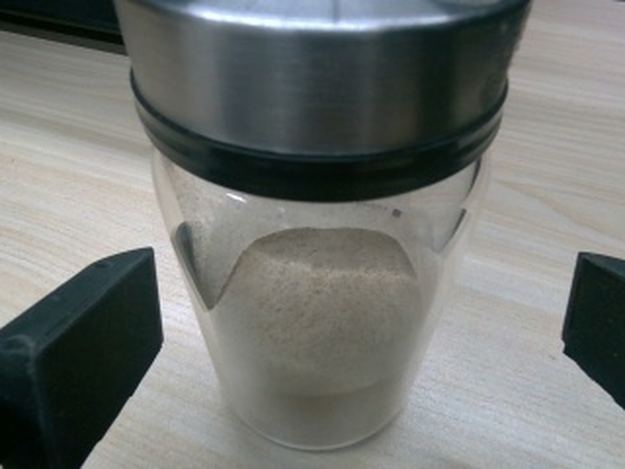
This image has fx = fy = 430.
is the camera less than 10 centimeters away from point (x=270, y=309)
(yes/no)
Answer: Yes
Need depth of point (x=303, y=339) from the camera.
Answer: 7.9 centimeters
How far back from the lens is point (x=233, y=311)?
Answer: 8.0 centimeters
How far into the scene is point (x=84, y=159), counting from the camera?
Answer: 20.9 centimeters
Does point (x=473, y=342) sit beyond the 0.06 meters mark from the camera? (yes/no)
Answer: Yes
